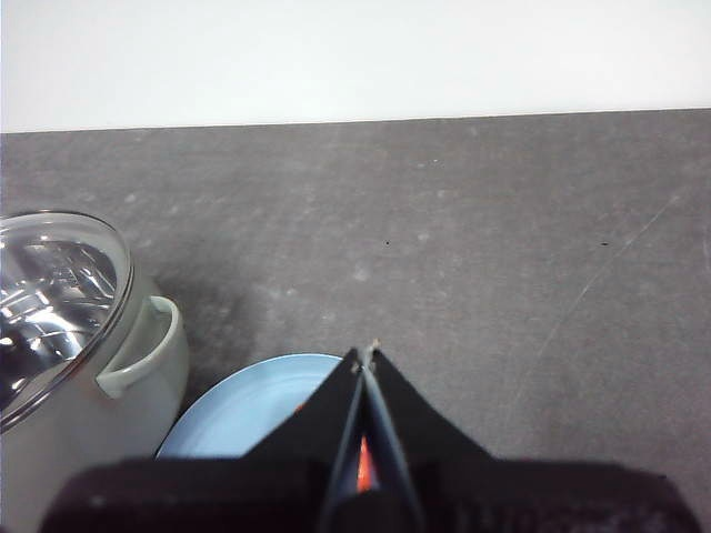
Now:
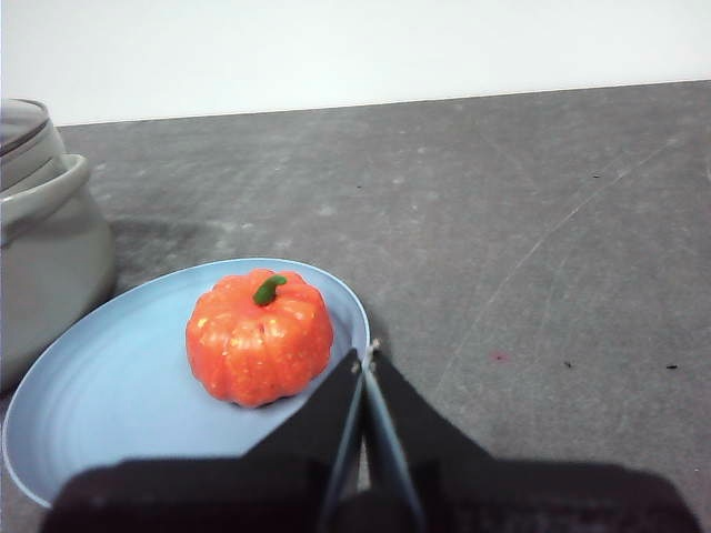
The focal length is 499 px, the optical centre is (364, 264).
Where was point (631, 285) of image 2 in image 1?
[633, 385]
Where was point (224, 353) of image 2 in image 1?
hidden
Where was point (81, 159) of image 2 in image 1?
[175, 309]
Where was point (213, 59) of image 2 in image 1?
[227, 73]
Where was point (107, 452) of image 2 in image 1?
out of view
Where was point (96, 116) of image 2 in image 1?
[107, 121]
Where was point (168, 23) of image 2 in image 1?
[180, 38]
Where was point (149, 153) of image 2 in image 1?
[175, 181]
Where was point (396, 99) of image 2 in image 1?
[410, 114]
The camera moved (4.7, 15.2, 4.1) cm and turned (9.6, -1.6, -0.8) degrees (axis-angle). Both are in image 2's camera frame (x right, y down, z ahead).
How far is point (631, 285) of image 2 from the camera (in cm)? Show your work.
Same point in image 1: (633, 385)
Lens distortion: small
Corrected for the turn = (633, 385) rotated by (-9.6, 1.6, 0.8) degrees = (665, 485)
Shift in y = 485 - 285 = 200 px
Pixels from centre = 485 - 264 = 221 px
Depth = (focal length × move down - pixels from centre × move ahead) / shift = (499 × 15.2 - 221 × 4.1) / 200 = (7584.8 - 906.1) / 200 = 6678.7 / 200 = 33.4 cm
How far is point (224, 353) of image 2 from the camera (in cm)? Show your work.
Same point in image 1: hidden, so can't triangulate
Depth ≈ 25.5 cm
